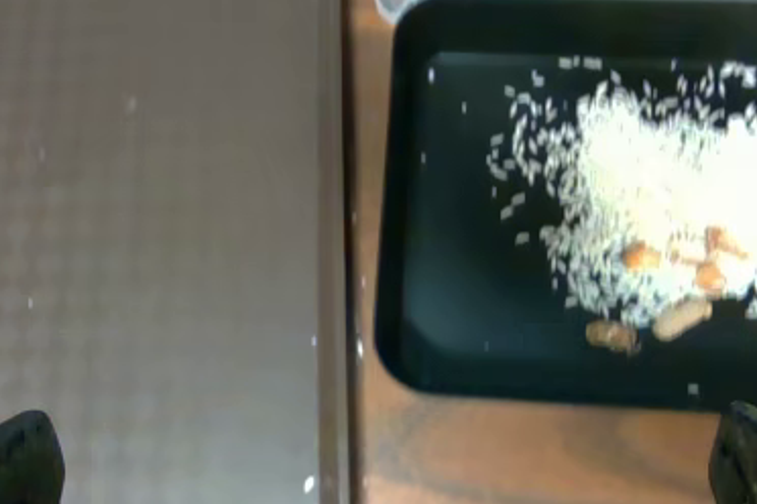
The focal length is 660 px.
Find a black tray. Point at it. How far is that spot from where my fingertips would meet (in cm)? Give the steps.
Where the fingertips would meet: at (371, 467), depth: about 9.5 cm
Black tray: at (475, 326), depth: about 30.6 cm
Ahead = object depth - fingertip depth = 30.6 - 9.5 = 21.1 cm
Right of the fingertips: about 4.8 cm
Down from the fingertips: about 1.2 cm
Total distance = sqrt(ahead^2 + right^2 + down^2) = sqrt(21.1^2 + 4.8^2 + 1.2^2) = 21.7 cm
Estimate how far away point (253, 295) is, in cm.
31.7
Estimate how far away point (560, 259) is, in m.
0.312
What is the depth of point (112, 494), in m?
0.295
